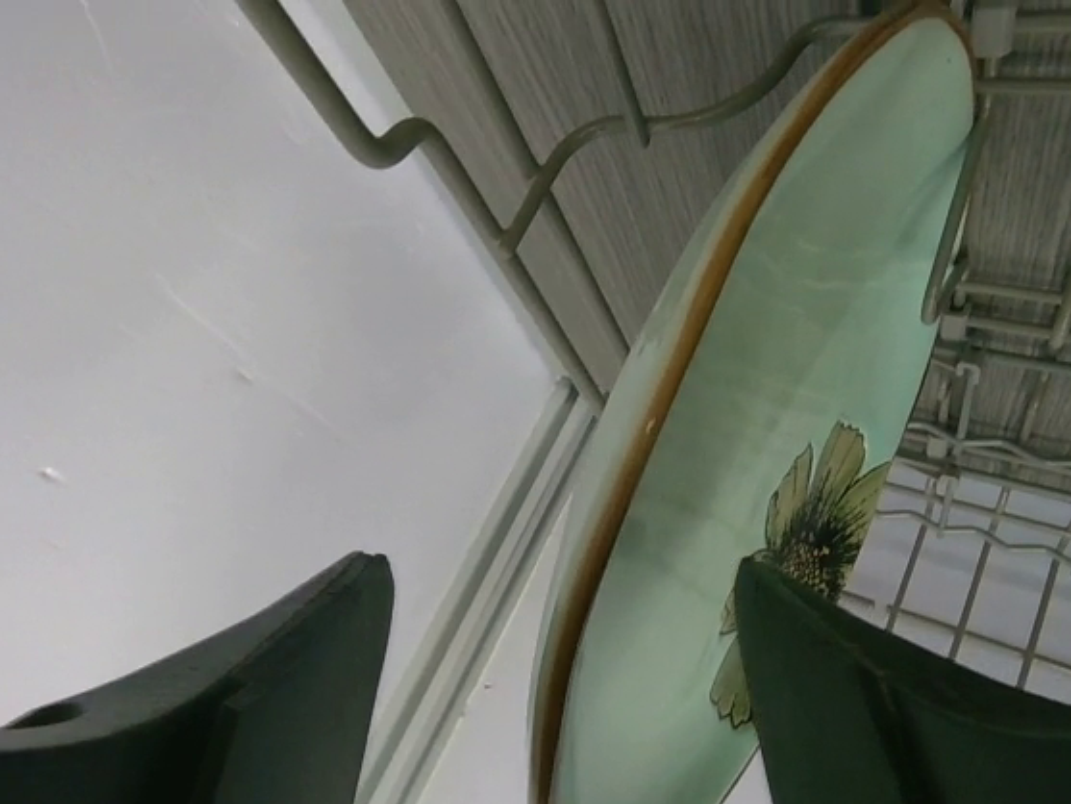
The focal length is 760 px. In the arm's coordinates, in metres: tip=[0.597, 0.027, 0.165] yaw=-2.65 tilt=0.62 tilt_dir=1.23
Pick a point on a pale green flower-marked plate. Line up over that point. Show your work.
Pale green flower-marked plate: pixel (745, 441)
Where the gripper would land: (820, 69)
Offset right in the image ~ 0.023 m (as if seen from straight overhead; perspective puts the point's pixel left of the landing spot)
Offset up in the image ~ 0.006 m (as if seen from straight overhead; perspective puts the point's pixel below the landing spot)
Image right, in the arm's axes = (cos(yaw), sin(yaw)) = (cos(-2.65), sin(-2.65)) = (-0.882, -0.472)
Image up, in the arm's axes = (-sin(yaw), cos(yaw)) = (0.472, -0.882)
Move = offset right * image right + offset up * image up = 0.023 * (-0.882, -0.472) + 0.006 * (0.472, -0.882) = (-0.017, -0.016) m
Target = tip + move = (0.597, 0.027) + (-0.017, -0.016) = (0.580, 0.011) m
Distance to move = sqrt((-0.017)**2 + (-0.016)**2) = 0.023 m
Already lined up (within 0.02 m)? 0.023 >= 0.02, so no
